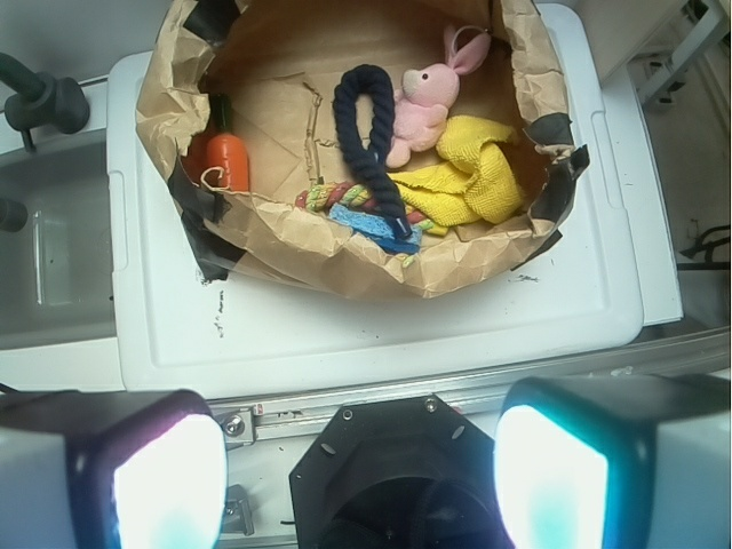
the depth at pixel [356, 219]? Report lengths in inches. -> About 11.4 inches
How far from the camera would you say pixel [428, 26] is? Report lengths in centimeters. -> About 30.0 centimeters
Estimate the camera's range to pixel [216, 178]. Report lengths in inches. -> About 11.1 inches
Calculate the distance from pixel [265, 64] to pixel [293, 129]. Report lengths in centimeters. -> About 6.0 centimeters
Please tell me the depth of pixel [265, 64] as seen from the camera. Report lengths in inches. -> About 11.9 inches
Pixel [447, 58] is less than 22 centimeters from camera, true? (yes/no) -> No
